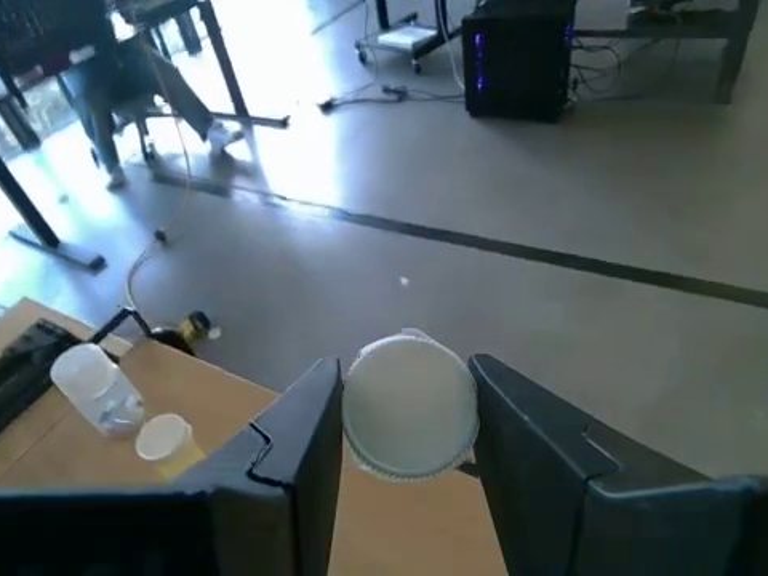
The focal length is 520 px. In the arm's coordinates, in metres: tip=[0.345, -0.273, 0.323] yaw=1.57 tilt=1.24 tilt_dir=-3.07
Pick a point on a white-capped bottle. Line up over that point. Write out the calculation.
White-capped bottle: pixel (410, 407)
Going straight down, the gripper lands at: (410, 377)
Gap right in the image ~ 0.000 m
Gap up in the image ~ -0.013 m
Image right, in the arm's axes = (cos(yaw), sin(yaw)) = (cos(1.57), sin(1.57)) = (0.001, 1.000)
Image up, in the arm's axes = (-sin(yaw), cos(yaw)) = (-1.000, 0.001)
Move = gap right * image right + gap up * image up = 0.000 * (0.001, 1.000) + (-0.013) * (-1.000, 0.001) = (0.013, 0.000) m
New position = tip + move = (0.345, -0.273) + (0.013, 0.000) = (0.358, -0.273) m
Length of the move = sqrt(0.013**2 + 0.000**2) = 0.013 m
Lined up before moving (within 0.02 m)? 0.013 < 0.02, so yes
